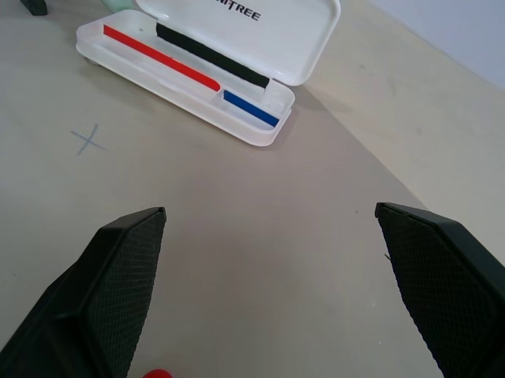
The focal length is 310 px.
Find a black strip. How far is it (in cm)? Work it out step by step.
Pixel: (209, 57)
Opposite edges: (156, 28), (266, 83)
Span in the image = √((266 - 156)² + (83 - 28)²) = 123 px
True span ≈ 12.3 cm
Distance = focal length · true span / span in the image = 310 · 12.3 / 123 = 31.0 cm
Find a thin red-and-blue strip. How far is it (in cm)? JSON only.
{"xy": [174, 64], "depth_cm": 27.4}
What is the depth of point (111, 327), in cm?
6.4
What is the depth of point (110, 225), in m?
0.08
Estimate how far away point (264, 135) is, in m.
0.26
